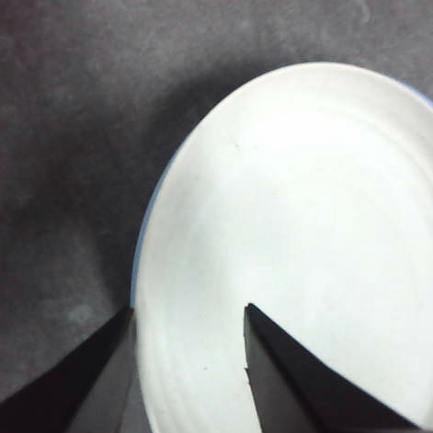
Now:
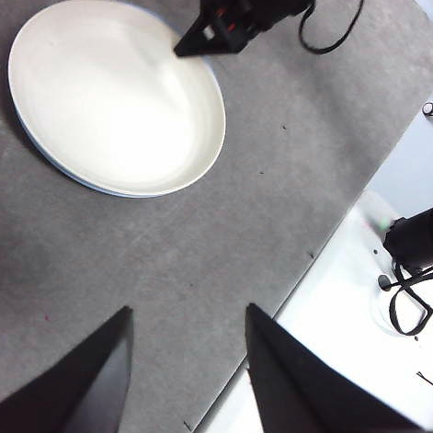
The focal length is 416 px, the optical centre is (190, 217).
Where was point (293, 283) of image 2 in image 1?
out of view
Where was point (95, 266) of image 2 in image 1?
out of view
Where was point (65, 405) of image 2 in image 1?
on the gripper
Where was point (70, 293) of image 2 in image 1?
out of view
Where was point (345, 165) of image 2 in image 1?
out of view
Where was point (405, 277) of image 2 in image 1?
out of view
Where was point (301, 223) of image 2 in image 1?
out of view
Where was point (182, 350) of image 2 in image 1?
out of view
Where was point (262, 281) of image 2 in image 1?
out of view
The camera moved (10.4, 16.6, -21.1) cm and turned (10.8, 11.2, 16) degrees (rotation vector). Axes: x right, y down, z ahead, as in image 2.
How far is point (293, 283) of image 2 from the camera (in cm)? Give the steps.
Match in image 1: out of view, so can't triangulate
Depth by eye ≈ 43.3 cm
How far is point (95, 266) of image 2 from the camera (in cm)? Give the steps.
Match in image 1: out of view, so can't triangulate
Depth by eye ≈ 35.0 cm
